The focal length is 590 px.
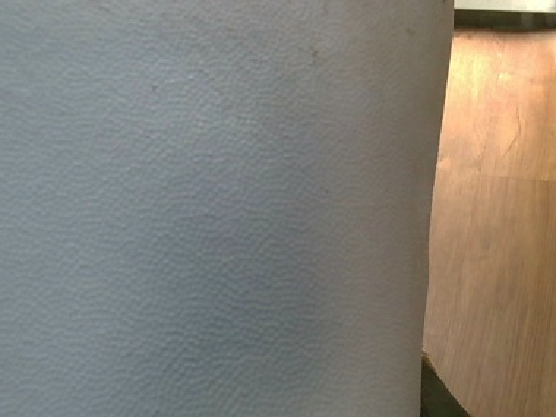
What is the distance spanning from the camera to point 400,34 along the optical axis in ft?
0.227

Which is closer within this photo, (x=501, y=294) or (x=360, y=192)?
(x=360, y=192)

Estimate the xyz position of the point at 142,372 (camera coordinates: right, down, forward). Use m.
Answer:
(-0.014, 0.017, 0.061)

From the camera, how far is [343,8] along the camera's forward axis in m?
0.066

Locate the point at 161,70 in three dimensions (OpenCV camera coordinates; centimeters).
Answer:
(-1.2, -1.4, 6.4)

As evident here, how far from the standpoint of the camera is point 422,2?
7.1 cm

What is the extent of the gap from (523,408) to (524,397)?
0.012 meters

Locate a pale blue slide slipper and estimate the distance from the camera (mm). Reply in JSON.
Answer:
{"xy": [136, 226], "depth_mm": 62}

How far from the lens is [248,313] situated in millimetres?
63

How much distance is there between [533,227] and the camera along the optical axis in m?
0.675

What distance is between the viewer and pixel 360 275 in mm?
66

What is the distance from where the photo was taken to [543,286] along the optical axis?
62.8cm

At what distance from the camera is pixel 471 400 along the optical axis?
0.568 m

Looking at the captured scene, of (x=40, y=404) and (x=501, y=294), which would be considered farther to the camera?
(x=501, y=294)

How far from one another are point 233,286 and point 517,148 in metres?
0.767
